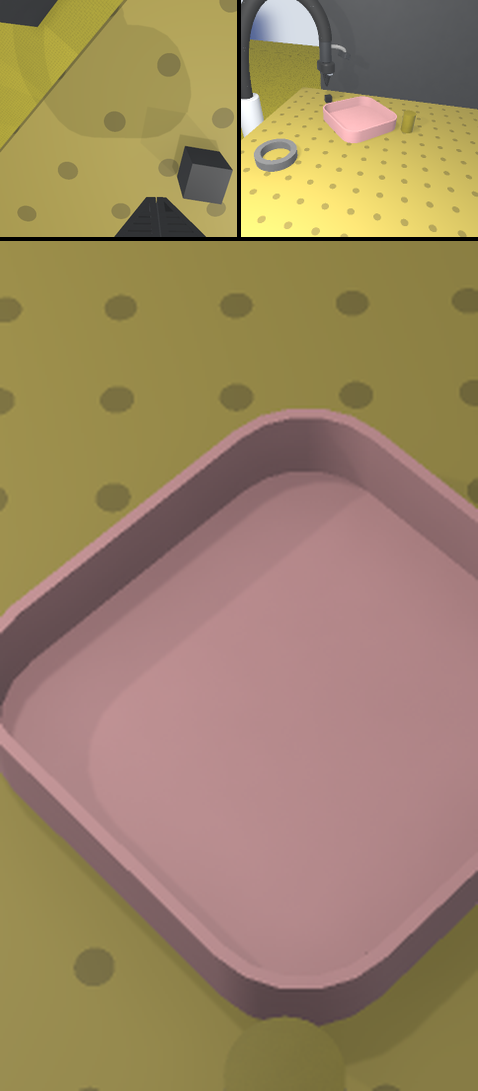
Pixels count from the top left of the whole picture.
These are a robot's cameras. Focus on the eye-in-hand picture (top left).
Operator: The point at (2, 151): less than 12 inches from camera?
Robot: Yes
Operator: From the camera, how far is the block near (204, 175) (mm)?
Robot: About 151 millimeters from the camera.
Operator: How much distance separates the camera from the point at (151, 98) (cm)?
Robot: Estimated at 16.5 centimeters.
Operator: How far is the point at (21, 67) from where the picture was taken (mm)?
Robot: Estimated at 903 millimeters.
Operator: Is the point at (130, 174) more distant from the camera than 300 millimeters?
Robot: No
